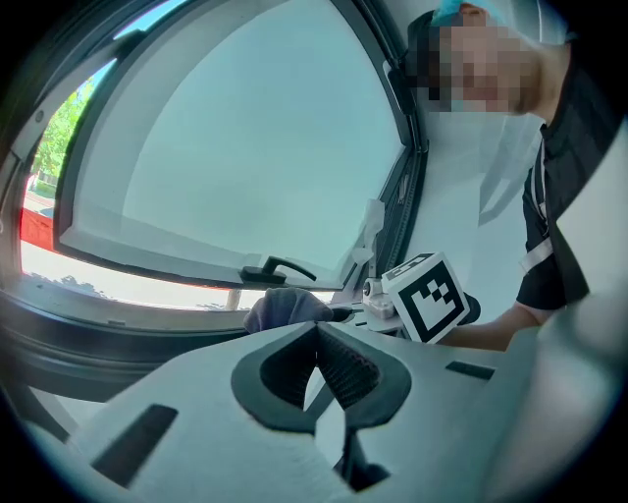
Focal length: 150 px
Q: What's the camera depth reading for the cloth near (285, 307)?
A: ~15.1 centimetres
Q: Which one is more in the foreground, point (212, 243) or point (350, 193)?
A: Point (212, 243)
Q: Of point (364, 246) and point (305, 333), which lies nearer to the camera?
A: Point (305, 333)
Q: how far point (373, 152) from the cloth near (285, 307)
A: ~57.4 centimetres
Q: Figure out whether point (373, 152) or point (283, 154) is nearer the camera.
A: Point (283, 154)
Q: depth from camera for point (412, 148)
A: ~55.2 centimetres
